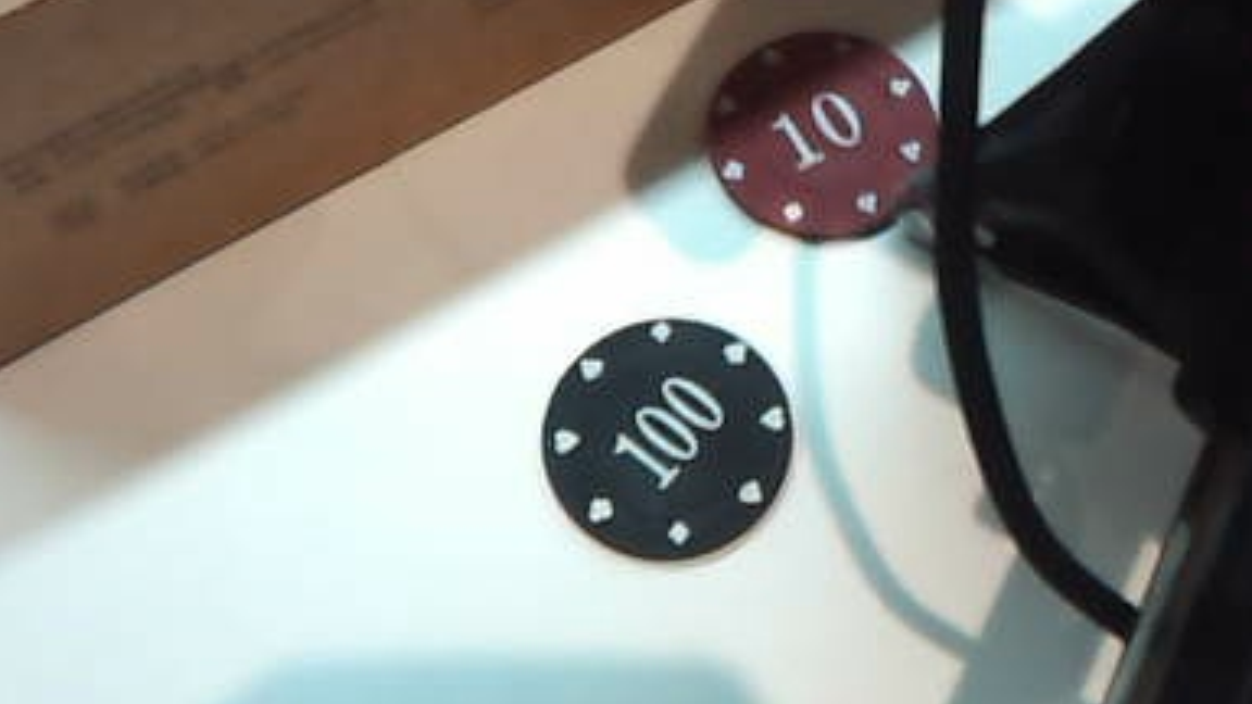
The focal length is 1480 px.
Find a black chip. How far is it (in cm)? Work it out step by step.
Location: (666, 438)
Opposite edges: (581, 526), (754, 353)
Size in the image = √((754 - 581)² + (526 - 353)²) = 245 px
Physical size ≈ 3.8 cm
Depth = focal length · physical size / size in the image = 1480 · 3.8 / 245 = 23.0 cm
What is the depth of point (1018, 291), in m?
0.24
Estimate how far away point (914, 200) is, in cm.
24.1
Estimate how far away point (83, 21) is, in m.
0.18
